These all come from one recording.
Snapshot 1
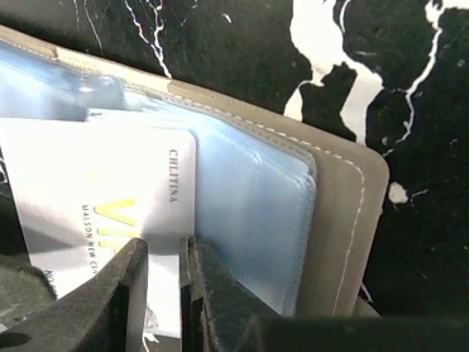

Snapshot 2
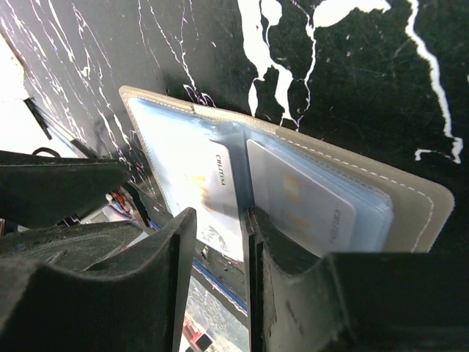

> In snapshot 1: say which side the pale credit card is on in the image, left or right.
left
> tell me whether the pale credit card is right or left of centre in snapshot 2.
right
